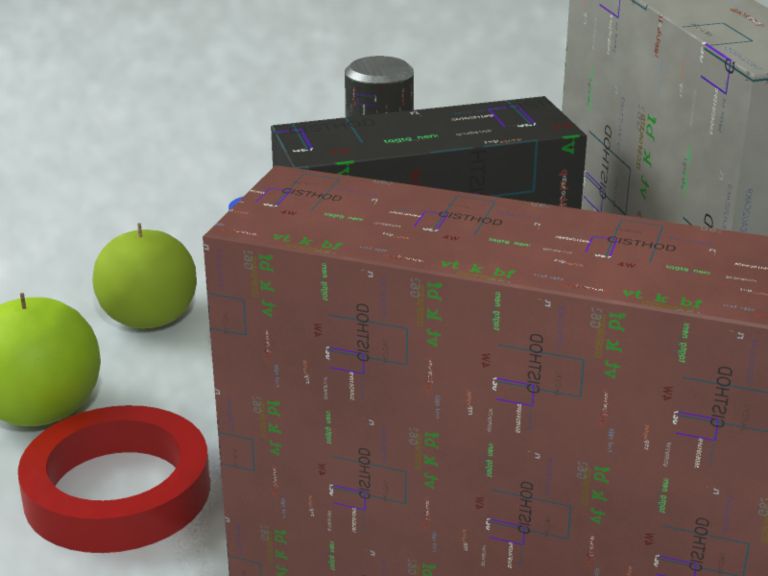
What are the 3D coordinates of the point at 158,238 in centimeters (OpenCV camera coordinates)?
(-15.5, -3.4, 90.0)

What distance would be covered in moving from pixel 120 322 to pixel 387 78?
0.885 feet

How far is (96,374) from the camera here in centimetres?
81.1

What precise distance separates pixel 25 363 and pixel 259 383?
372mm

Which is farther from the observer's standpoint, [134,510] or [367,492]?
[134,510]

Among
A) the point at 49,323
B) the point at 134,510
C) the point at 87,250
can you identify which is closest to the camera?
the point at 134,510

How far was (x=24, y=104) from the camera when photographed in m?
1.294

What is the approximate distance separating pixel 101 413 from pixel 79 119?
541 mm

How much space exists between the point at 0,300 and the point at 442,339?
2.040 feet

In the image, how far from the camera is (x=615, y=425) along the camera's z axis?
15.89 inches

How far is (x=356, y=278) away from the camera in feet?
1.344

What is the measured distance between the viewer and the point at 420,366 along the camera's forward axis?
1.369ft

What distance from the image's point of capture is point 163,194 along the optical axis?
1113mm

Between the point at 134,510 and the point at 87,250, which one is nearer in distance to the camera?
the point at 134,510

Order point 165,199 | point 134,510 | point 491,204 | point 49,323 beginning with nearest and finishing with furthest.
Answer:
point 491,204 → point 134,510 → point 49,323 → point 165,199

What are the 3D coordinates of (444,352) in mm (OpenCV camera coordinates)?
(19, 20, 412)

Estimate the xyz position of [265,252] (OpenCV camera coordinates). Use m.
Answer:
(-0.038, -0.011, 0.417)

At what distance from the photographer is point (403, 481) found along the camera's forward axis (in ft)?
1.451

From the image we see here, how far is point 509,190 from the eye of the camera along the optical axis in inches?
27.37

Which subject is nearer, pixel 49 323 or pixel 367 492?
pixel 367 492

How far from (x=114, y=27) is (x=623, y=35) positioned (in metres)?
0.922

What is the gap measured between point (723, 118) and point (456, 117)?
154 millimetres

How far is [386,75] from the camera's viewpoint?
981 mm
